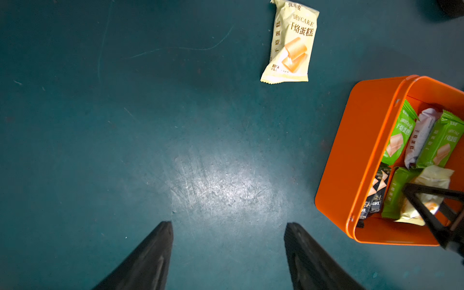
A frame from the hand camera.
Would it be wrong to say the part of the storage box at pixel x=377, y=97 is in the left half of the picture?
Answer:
Yes
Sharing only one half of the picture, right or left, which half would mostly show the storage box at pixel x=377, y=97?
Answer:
Right
